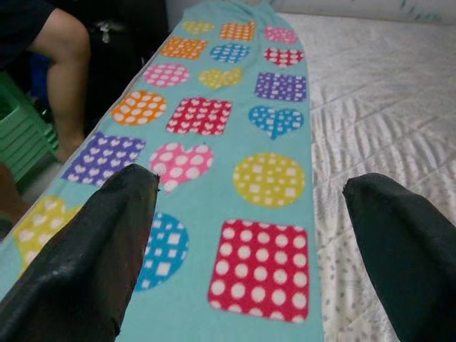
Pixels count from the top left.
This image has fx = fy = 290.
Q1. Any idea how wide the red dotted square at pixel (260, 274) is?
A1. Best guess: 13.4 cm.

